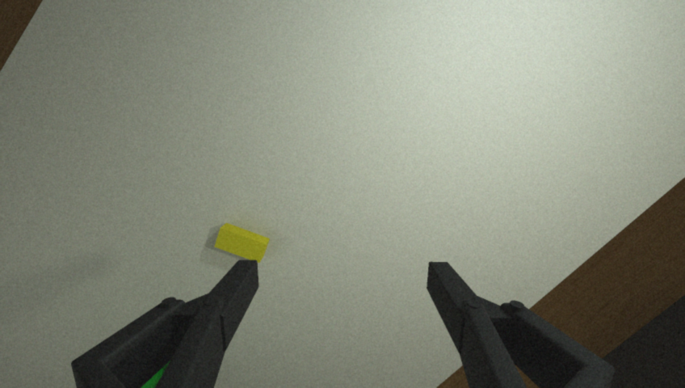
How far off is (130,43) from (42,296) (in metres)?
0.440

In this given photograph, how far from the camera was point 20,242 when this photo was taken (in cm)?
48.9

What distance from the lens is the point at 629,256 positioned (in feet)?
4.845

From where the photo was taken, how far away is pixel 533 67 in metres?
0.419

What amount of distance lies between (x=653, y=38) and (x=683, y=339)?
1752 millimetres

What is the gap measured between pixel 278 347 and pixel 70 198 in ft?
1.329

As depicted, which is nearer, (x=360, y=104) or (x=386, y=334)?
(x=360, y=104)

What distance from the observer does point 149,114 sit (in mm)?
441

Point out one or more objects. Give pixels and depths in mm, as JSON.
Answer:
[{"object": "block", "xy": [241, 242], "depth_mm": 457}]

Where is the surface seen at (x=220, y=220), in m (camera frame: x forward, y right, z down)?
(0.475, -0.189, 0.041)

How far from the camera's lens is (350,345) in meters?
0.521

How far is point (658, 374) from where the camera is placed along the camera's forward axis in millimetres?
1387

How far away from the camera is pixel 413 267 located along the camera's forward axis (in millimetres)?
487

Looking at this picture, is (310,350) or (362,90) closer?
(362,90)

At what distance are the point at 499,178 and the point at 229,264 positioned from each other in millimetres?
439

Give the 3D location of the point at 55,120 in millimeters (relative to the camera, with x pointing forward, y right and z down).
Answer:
(445, -418, -108)

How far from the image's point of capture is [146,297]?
1.664ft
